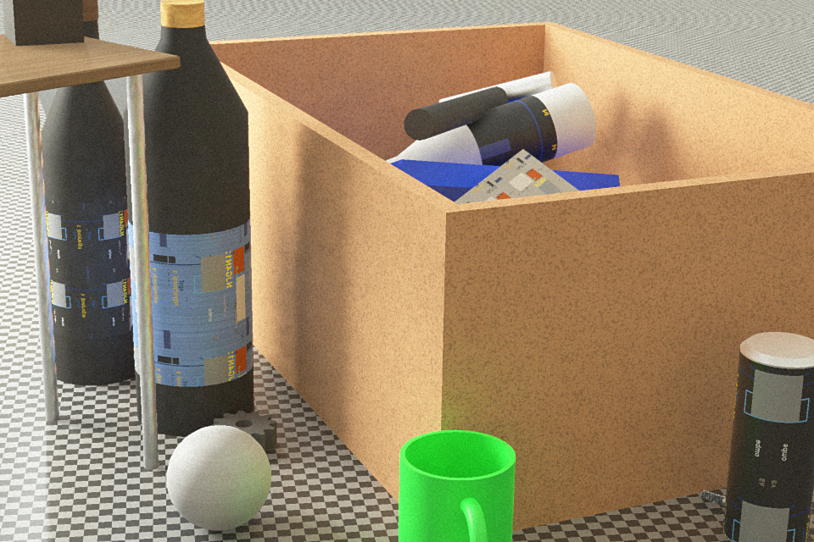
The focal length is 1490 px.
- Need to know the nearer one: the bottle at (x=88, y=231) or the ball at (x=219, y=478).
= ball
- Kindly provide the distance between the bottle at (x=88, y=231) and the hammer at (x=471, y=106). Report lengths in inches. Just the number.
= 13.5
- Which is at less depth: the spot at pixel (x=368, y=85) or the hammer at (x=471, y=106)?
= hammer at (x=471, y=106)
- How far away from the viewer does the spot at pixel (x=286, y=238) sit in inches? Just the number.
= 45.4
- What's the as-the-crow-flies distance from the ball at (x=219, y=478) to the spot at pixel (x=617, y=472) in inches? Just the number.
= 10.3
- Now find how far the spot at pixel (x=75, y=306) is from the spot at pixel (x=520, y=524). Report lengths in inches. Just the number.
= 16.0
- If I'm looking through this camera, how far away is the spot at pixel (x=75, y=306) in inches? Just the number.
= 45.6
